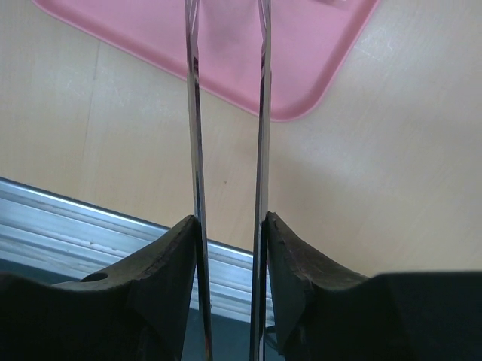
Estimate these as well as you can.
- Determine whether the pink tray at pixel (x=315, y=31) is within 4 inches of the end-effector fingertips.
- no
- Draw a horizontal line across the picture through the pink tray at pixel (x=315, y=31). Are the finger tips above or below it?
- below
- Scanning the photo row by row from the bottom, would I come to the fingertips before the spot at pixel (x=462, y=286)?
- no
